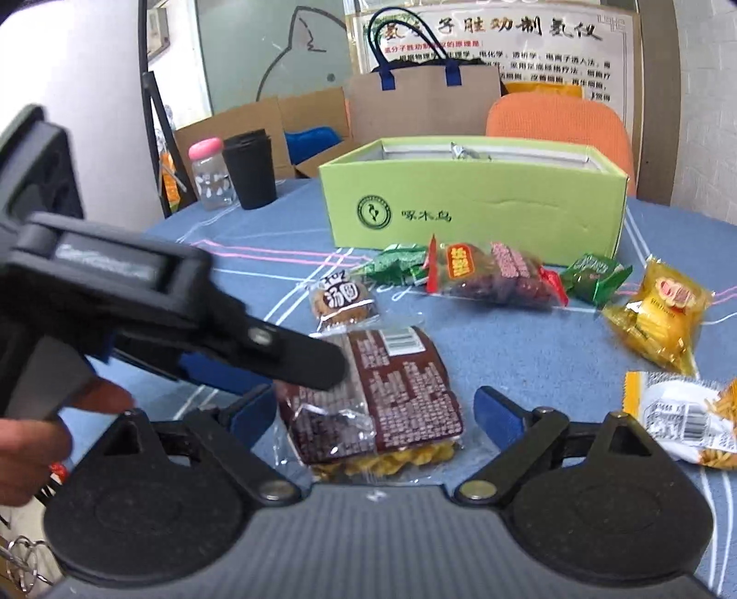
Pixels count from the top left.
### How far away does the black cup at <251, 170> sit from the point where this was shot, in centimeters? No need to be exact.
~49cm

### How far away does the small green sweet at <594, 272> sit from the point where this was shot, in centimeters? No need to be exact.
~21cm

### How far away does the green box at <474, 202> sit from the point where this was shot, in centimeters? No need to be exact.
~28cm

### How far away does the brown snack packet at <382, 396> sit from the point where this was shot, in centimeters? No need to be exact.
~15cm

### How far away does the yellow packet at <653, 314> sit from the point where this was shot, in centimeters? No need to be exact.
~16cm

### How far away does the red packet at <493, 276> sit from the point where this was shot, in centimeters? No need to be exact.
~22cm

